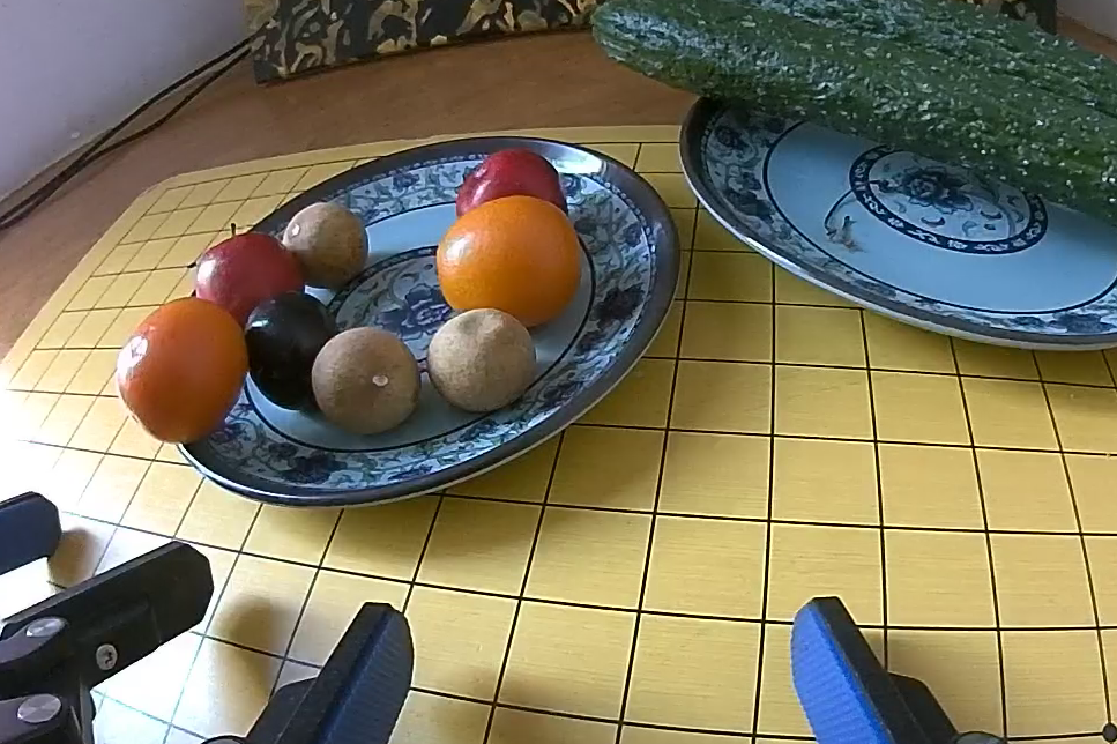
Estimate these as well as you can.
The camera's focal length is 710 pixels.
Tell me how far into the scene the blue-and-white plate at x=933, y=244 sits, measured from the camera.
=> 0.185 meters
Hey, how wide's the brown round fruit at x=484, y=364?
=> 0.024 meters
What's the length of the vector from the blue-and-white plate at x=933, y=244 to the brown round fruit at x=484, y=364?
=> 0.132 meters
